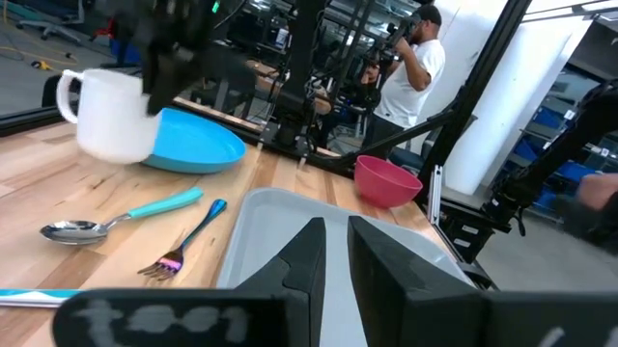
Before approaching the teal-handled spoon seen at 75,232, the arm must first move 23 cm to the left and 9 cm down.
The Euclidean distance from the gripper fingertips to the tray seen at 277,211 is 39 cm.
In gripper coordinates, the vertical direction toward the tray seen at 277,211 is down.
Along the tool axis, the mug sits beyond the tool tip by 24 cm.
